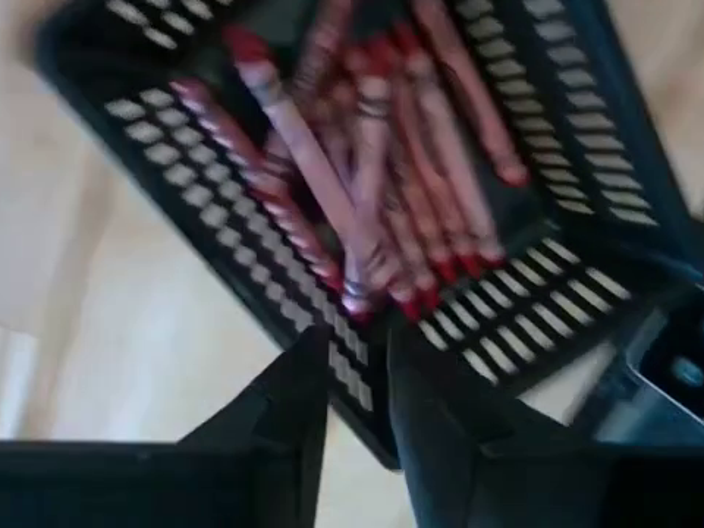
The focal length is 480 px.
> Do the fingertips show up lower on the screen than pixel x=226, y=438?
No
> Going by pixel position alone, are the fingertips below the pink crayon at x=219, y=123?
Yes
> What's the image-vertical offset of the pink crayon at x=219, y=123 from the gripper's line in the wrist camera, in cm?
Up by 4.7 centimeters
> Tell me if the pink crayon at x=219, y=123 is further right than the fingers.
No
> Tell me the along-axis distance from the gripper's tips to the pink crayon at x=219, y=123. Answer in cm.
5.6 centimeters
